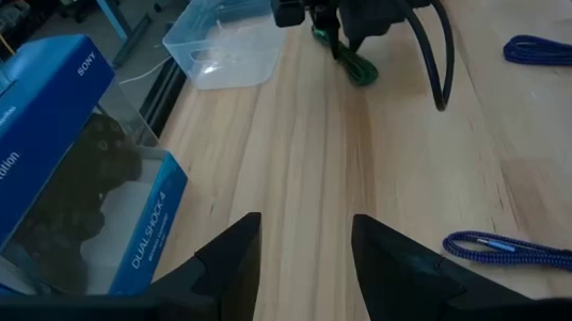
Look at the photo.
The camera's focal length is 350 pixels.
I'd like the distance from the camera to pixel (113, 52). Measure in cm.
About 266 cm.

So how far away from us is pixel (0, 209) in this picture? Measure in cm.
19 cm or so.

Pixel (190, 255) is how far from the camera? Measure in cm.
Looks like 33 cm.

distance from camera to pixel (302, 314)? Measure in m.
Roughly 0.27 m.

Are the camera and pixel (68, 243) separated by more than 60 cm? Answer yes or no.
no

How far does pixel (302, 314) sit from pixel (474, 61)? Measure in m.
approx 0.34 m

